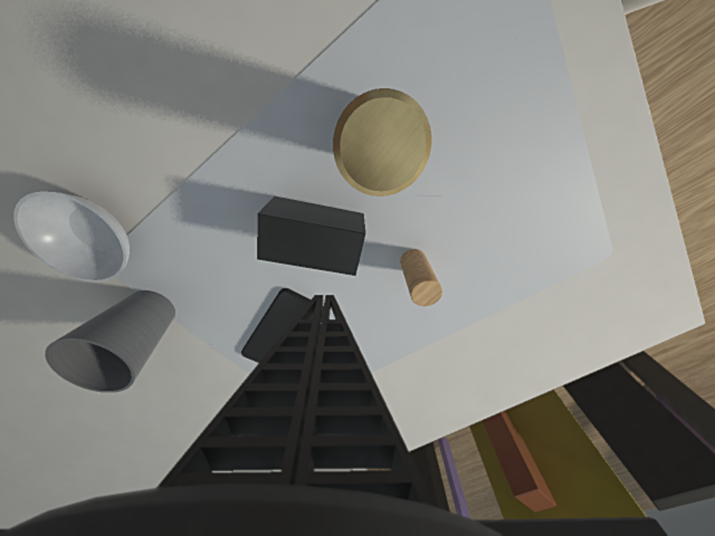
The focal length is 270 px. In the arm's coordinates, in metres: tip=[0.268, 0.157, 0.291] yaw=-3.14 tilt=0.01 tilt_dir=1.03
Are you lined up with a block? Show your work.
Block: pixel (311, 236)
Spot straight below the gripper: (341, 190)
Gap right in the picture ≈ -0.026 m
Gap up in the picture ≈ -0.027 m
Picture right, in the arm's axes = (cos(yaw), sin(yaw)) = (cos(-3.14), sin(-3.14)) = (-1.000, -0.002)
Picture up, in the arm's axes = (-sin(yaw), cos(yaw)) = (0.002, -1.000)
Move = gap right × picture right + gap up × picture up = -0.026 × (-1.000, -0.002) + (-0.027) × (0.002, -1.000) = (0.026, 0.027) m
Target = tip + move = (0.268, 0.157) + (0.026, 0.027) = (0.294, 0.184) m
Length of the move = √(0.026² + 0.027²) = 0.037 m
Lined up (within 0.02 m)? 0.037 ≥ 0.02, so no
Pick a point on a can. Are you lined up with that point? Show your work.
Can: pixel (382, 142)
Spot straight below the gripper: (341, 190)
Gap right in the picture ≈ 0.027 m
Gap up in the picture ≈ 0.058 m
Picture right, in the arm's axes = (cos(yaw), sin(yaw)) = (cos(-3.14), sin(-3.14)) = (-1.000, -0.002)
Picture up, in the arm's axes = (-sin(yaw), cos(yaw)) = (0.002, -1.000)
Move = gap right × picture right + gap up × picture up = 0.027 × (-1.000, -0.002) + 0.058 × (0.002, -1.000) = (-0.027, -0.058) m
Target = tip + move = (0.268, 0.157) + (-0.027, -0.058) = (0.241, 0.099) m
Length of the move = √((-0.027)² + (-0.058)²) = 0.064 m
Lined up (within 0.02 m)? 0.064 ≥ 0.02, so no
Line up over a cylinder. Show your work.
Cylinder: pixel (420, 278)
Spot straight below the gripper: (341, 190)
Gap right in the picture ≈ 0.079 m
Gap up in the picture ≈ -0.069 m
Picture right, in the arm's axes = (cos(yaw), sin(yaw)) = (cos(-3.14), sin(-3.14)) = (-1.000, -0.002)
Picture up, in the arm's axes = (-sin(yaw), cos(yaw)) = (0.002, -1.000)
Move = gap right × picture right + gap up × picture up = 0.079 × (-1.000, -0.002) + (-0.069) × (0.002, -1.000) = (-0.079, 0.069) m
Target = tip + move = (0.268, 0.157) + (-0.079, 0.069) = (0.189, 0.226) m
Length of the move = √((-0.079)² + 0.069²) = 0.105 m
Lined up already (within 0.02 m)? 0.105 ≥ 0.02, so no
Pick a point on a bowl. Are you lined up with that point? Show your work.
Bowl: pixel (73, 236)
Spot straight below the gripper: (341, 190)
Gap right in the picture ≈ -0.300 m
Gap up in the picture ≈ -0.053 m
Picture right, in the arm's axes = (cos(yaw), sin(yaw)) = (cos(-3.14), sin(-3.14)) = (-1.000, -0.002)
Picture up, in the arm's axes = (-sin(yaw), cos(yaw)) = (0.002, -1.000)
Move = gap right × picture right + gap up × picture up = -0.300 × (-1.000, -0.002) + (-0.053) × (0.002, -1.000) = (0.300, 0.054) m
Target = tip + move = (0.268, 0.157) + (0.300, 0.054) = (0.568, 0.211) m
Length of the move = √(0.300² + 0.054²) = 0.305 m
Lined up (within 0.02 m)? 0.305 ≥ 0.02, so no
